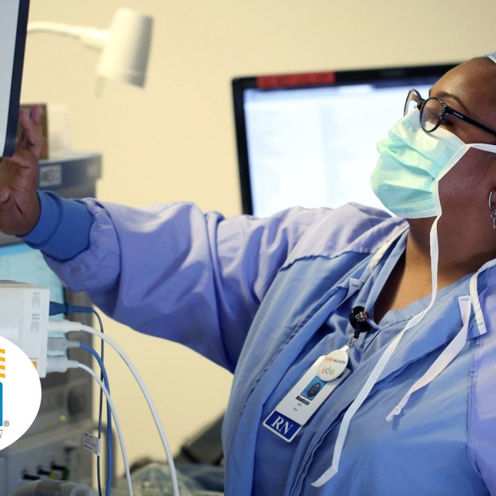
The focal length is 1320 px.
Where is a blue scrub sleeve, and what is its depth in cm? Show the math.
Location: (181, 269)
Edges: (48, 263), (358, 223)
Size in the image = sqrt((358 - 48)**2 + (263 - 223)**2) = 313 px
Real size ~ 45.8 cm
Distance from the camera = focal length * real size / size in the image = 1320 * 45.8 / 313 = 193.2 cm
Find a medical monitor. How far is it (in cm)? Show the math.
Location: (318, 132)
Edges: (240, 175), (454, 64)
Size in the image = sqrt((454 - 240)**2 + (175 - 64)**2) = 241 px
Real size ~ 43.6 cm
Distance from the camera = focal length * real size / size in the image = 1320 * 43.6 / 241 = 238.8 cm
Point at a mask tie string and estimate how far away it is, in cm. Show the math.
Location: (379, 368)
Edges: (319, 484), (438, 204)
Size in the image = sqrt((438 - 319)**2 + (484 - 204)**2) = 304 px
Real size ~ 39.1 cm
Distance from the camera = focal length * real size / size in the image = 1320 * 39.1 / 304 = 169.8 cm
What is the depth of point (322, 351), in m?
1.814
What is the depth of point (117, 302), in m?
1.891
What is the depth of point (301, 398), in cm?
176.4
